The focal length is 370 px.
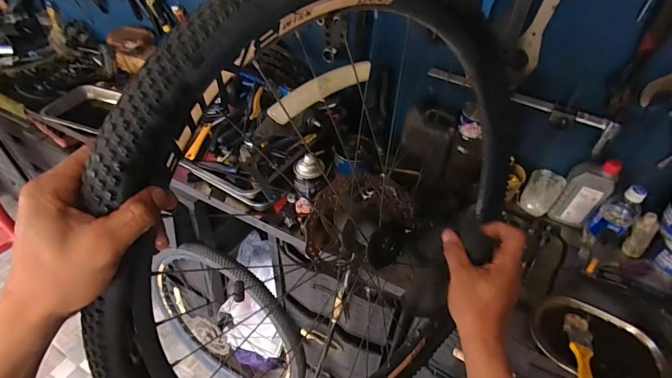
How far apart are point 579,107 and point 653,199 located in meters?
0.246

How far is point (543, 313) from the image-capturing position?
27.73 inches

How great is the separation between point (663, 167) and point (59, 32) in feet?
6.281

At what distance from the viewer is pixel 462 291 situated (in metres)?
0.405

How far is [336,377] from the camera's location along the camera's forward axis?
1.220 m

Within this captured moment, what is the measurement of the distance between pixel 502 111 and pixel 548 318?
1.325 ft

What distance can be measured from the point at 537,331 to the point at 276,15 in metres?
0.681

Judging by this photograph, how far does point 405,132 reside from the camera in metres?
0.941

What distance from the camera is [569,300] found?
71.9 centimetres

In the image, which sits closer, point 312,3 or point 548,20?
point 312,3

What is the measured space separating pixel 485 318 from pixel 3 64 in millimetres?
1796

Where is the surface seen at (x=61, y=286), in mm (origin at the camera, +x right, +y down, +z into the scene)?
(-179, 63, 242)

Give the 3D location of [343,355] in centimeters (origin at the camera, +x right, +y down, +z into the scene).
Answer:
(2.4, 55.0, 122.5)

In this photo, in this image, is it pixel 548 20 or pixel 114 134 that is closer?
pixel 114 134

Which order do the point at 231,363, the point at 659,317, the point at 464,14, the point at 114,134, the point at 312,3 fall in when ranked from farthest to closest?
1. the point at 231,363
2. the point at 659,317
3. the point at 464,14
4. the point at 312,3
5. the point at 114,134

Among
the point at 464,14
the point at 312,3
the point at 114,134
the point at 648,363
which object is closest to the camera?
the point at 114,134

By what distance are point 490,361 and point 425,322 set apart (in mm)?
290

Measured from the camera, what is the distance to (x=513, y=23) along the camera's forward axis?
72.1 cm

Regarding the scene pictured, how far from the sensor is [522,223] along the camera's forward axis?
84.6 cm

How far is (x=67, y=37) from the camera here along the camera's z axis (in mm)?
1389

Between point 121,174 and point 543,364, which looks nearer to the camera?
point 121,174

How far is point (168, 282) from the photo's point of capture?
4.421 ft

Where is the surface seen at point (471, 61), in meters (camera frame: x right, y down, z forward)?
(0.185, -0.174, 0.507)
